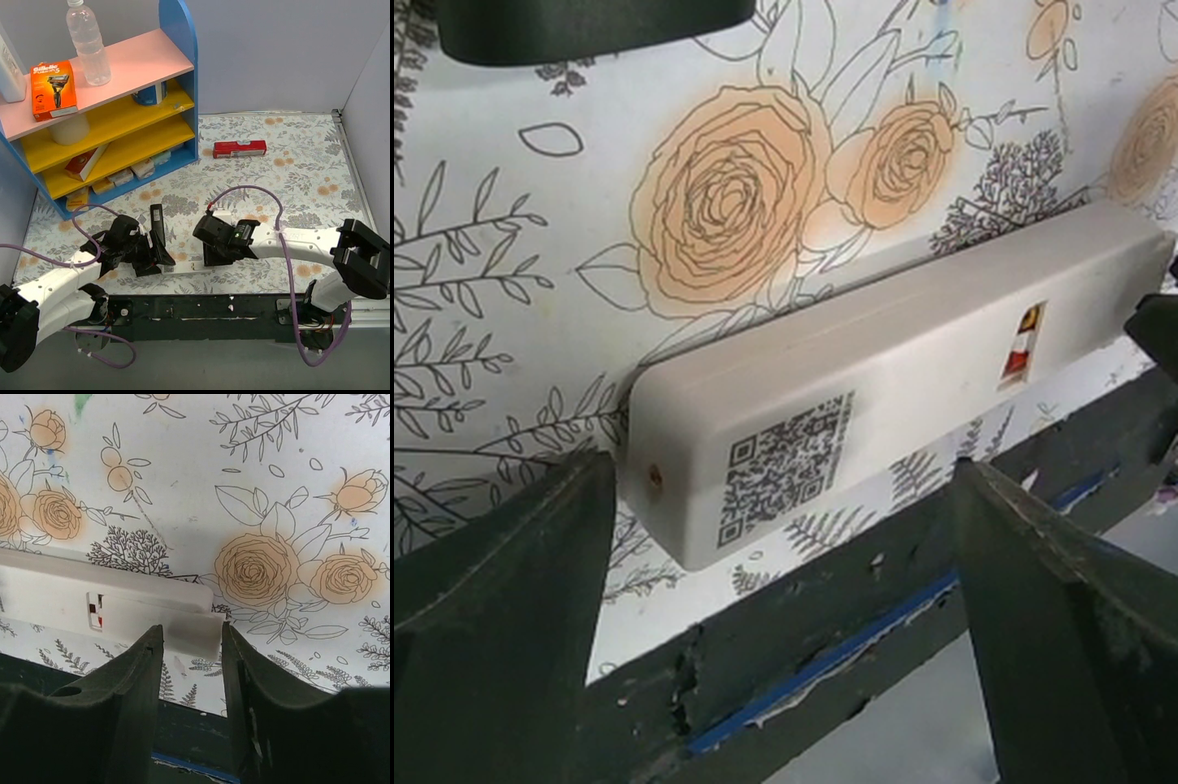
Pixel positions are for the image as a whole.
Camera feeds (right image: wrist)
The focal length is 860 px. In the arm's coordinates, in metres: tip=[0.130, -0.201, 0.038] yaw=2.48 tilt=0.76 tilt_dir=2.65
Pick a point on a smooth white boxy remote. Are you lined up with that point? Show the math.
Smooth white boxy remote: pixel (896, 385)
Spot straight below the gripper: (775, 468)
Error right in the image ≈ 0.029 m
Error up in the image ≈ 0.001 m
Image right, in the arm's axes = (cos(yaw), sin(yaw)) = (cos(2.48), sin(2.48)) = (-0.789, 0.614)
Image up, in the arm's axes = (-sin(yaw), cos(yaw)) = (-0.614, -0.789)
Move = error right × image right + error up × image up = 0.029 × (-0.789, 0.614) + 0.001 × (-0.614, -0.789) = (-0.023, 0.017) m
New position = tip + move = (0.130, -0.201) + (-0.023, 0.017) = (0.107, -0.184) m
Length of the move = √((-0.023)² + 0.017²) = 0.029 m
Lined up (within 0.02 m)? 0.029 ≥ 0.02, so no
